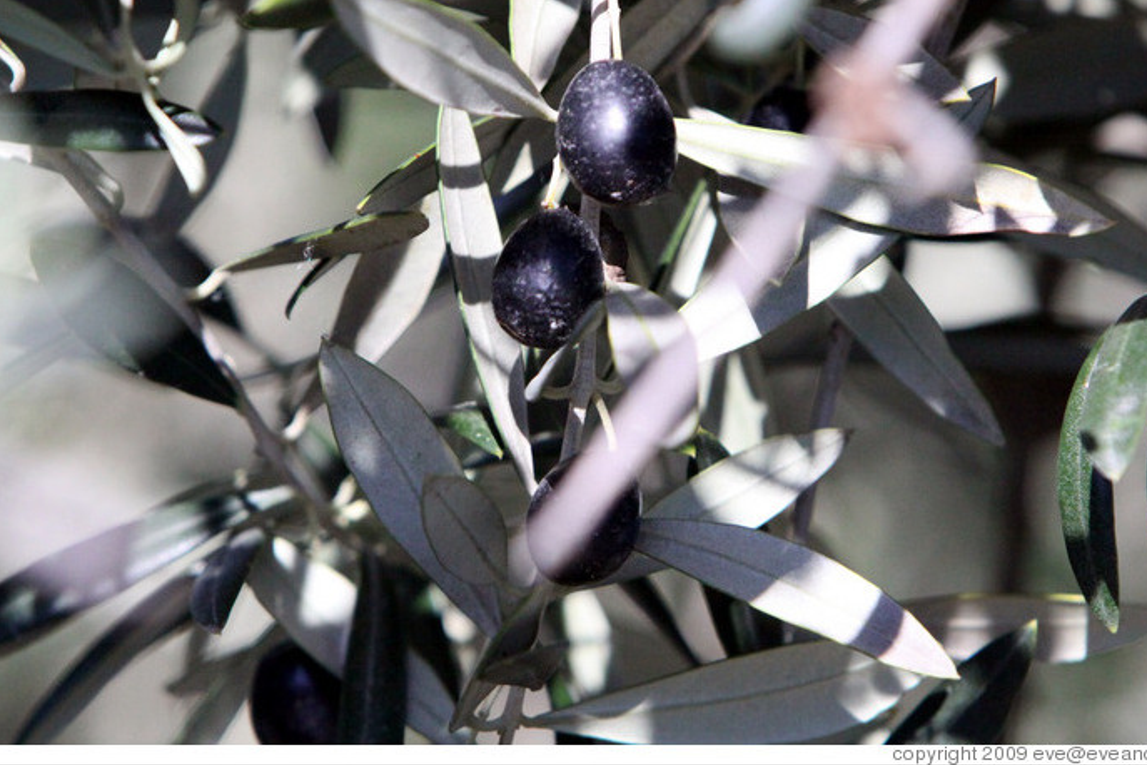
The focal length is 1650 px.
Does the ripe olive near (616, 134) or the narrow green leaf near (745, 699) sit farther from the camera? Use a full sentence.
Out of the ripe olive near (616, 134) and the narrow green leaf near (745, 699), the one further from the camera is the narrow green leaf.
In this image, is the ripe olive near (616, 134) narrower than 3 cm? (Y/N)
Y
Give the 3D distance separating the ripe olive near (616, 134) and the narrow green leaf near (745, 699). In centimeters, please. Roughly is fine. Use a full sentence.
The real-world distance between the ripe olive near (616, 134) and the narrow green leaf near (745, 699) is approximately 10 cm.
